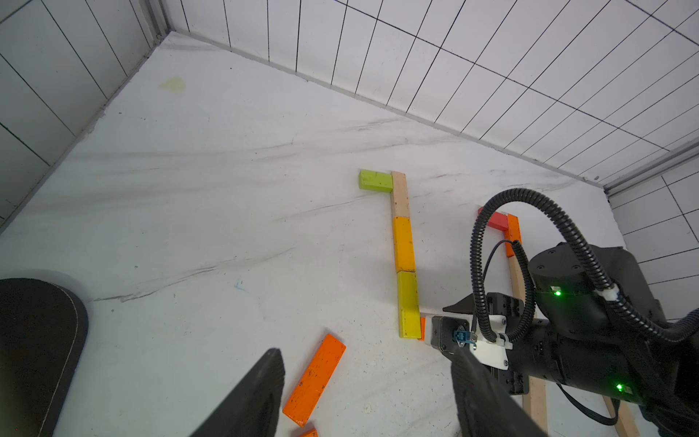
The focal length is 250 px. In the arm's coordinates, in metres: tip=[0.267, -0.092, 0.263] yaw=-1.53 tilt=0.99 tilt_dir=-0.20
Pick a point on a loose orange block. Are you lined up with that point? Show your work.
Loose orange block: pixel (314, 379)
Going straight down, the gripper lands at: (293, 358)
Offset right in the picture ≈ 0.025 m
Offset up in the picture ≈ -0.021 m
Picture right, in the arm's axes = (cos(yaw), sin(yaw)) = (cos(-1.53), sin(-1.53)) = (0.041, -0.999)
Picture up, in the arm's axes = (-sin(yaw), cos(yaw)) = (0.999, 0.041)
Move = offset right · picture right + offset up · picture up = 0.025 · (0.041, -0.999) + (-0.021) · (0.999, 0.041) = (-0.020, -0.026) m
Goal = tip + move = (0.267, -0.092) + (-0.020, -0.026) = (0.247, -0.118) m
Length of the move = √((-0.020)² + (-0.026)²) = 0.033 m
Lined up (within 0.02 m)? 0.033 ≥ 0.02, so no
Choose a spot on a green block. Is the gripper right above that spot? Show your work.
Green block: pixel (375, 180)
Going straight down, the gripper lands at: (293, 358)
Offset right in the picture ≈ 0.109 m
Offset up in the picture ≈ 0.258 m
Picture right, in the arm's axes = (cos(yaw), sin(yaw)) = (cos(-1.53), sin(-1.53)) = (0.041, -0.999)
Picture up, in the arm's axes = (-sin(yaw), cos(yaw)) = (0.999, 0.041)
Move = offset right · picture right + offset up · picture up = 0.109 · (0.041, -0.999) + 0.258 · (0.999, 0.041) = (0.262, -0.098) m
Goal = tip + move = (0.267, -0.092) + (0.262, -0.098) = (0.529, -0.190) m
Length of the move = √(0.262² + (-0.098)²) = 0.280 m
Lined up (within 0.02 m)? 0.280 ≥ 0.02, so no
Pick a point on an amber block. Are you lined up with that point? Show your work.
Amber block: pixel (403, 244)
Going straight down, the gripper lands at: (293, 358)
Offset right in the picture ≈ 0.153 m
Offset up in the picture ≈ 0.151 m
Picture right, in the arm's axes = (cos(yaw), sin(yaw)) = (cos(-1.53), sin(-1.53)) = (0.041, -0.999)
Picture up, in the arm's axes = (-sin(yaw), cos(yaw)) = (0.999, 0.041)
Move = offset right · picture right + offset up · picture up = 0.153 · (0.041, -0.999) + 0.151 · (0.999, 0.041) = (0.157, -0.147) m
Goal = tip + move = (0.267, -0.092) + (0.157, -0.147) = (0.424, -0.239) m
Length of the move = √(0.157² + (-0.147)²) = 0.215 m
Lined up (within 0.02 m)? 0.215 ≥ 0.02, so no
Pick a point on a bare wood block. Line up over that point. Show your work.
Bare wood block: pixel (400, 193)
Going straight down, the gripper lands at: (293, 358)
Offset right in the picture ≈ 0.155 m
Offset up in the picture ≈ 0.240 m
Picture right, in the arm's axes = (cos(yaw), sin(yaw)) = (cos(-1.53), sin(-1.53)) = (0.041, -0.999)
Picture up, in the arm's axes = (-sin(yaw), cos(yaw)) = (0.999, 0.041)
Move = offset right · picture right + offset up · picture up = 0.155 · (0.041, -0.999) + 0.240 · (0.999, 0.041) = (0.246, -0.145) m
Goal = tip + move = (0.267, -0.092) + (0.246, -0.145) = (0.513, -0.237) m
Length of the move = √(0.246² + (-0.145)²) = 0.286 m
Lined up already (within 0.02 m)? 0.286 ≥ 0.02, so no
